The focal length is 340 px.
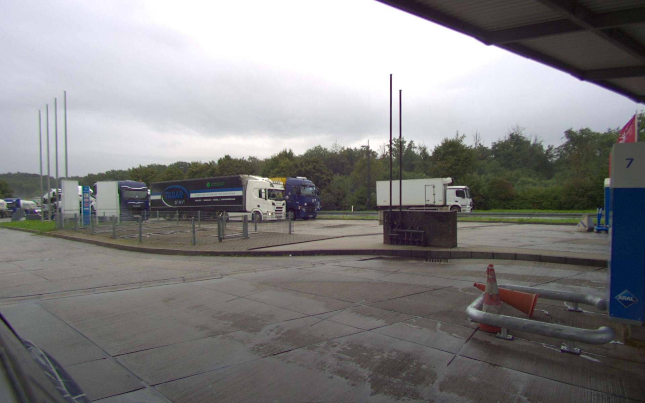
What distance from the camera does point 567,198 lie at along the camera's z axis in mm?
36322

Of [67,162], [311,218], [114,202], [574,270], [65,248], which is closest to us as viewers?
[574,270]

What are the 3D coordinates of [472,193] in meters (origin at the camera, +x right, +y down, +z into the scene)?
(18.53, -0.79, 40.05)

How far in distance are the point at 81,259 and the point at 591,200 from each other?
43.6 m

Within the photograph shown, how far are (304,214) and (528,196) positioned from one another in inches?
1091

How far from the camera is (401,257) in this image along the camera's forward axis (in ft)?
30.7

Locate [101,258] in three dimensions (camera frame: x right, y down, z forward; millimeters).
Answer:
(-6442, 1680, 10015)

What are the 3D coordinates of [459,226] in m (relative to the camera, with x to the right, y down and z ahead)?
(4.19, 0.74, 9.93)

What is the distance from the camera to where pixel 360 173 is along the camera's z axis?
50695mm

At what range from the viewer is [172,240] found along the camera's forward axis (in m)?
12.7

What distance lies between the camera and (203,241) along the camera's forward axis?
12227 millimetres

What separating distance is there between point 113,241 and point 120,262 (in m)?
5.22

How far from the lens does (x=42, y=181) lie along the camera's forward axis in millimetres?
30039

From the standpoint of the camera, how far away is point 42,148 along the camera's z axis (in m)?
30.1

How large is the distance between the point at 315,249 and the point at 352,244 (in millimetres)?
1681

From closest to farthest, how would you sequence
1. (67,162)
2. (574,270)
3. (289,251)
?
1. (574,270)
2. (289,251)
3. (67,162)

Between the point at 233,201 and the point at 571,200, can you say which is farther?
the point at 571,200

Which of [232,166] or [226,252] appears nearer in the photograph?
[226,252]

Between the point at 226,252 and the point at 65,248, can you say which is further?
the point at 65,248

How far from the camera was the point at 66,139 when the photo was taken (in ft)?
82.9

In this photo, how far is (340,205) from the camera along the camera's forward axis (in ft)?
172

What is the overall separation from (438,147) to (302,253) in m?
41.5

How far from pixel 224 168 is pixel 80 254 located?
5105 cm
